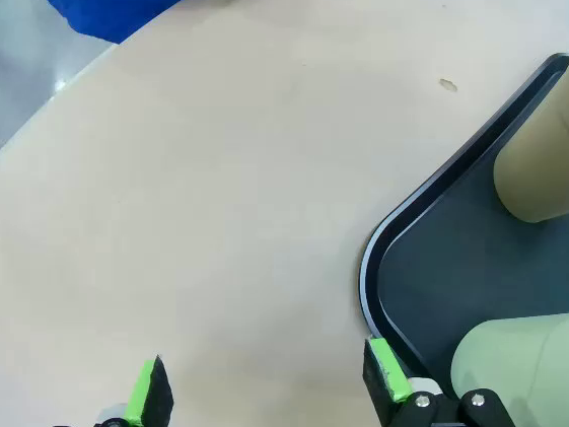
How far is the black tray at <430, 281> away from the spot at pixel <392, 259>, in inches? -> My estimate is 1.2 in.
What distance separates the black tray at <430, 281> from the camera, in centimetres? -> Roughly 23.4 cm.
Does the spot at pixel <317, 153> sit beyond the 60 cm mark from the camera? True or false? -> false
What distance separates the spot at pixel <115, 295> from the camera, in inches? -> That's 10.0 in.
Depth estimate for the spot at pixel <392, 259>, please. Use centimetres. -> Approximately 23.9 cm.
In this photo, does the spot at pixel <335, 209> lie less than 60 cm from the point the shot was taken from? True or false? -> true
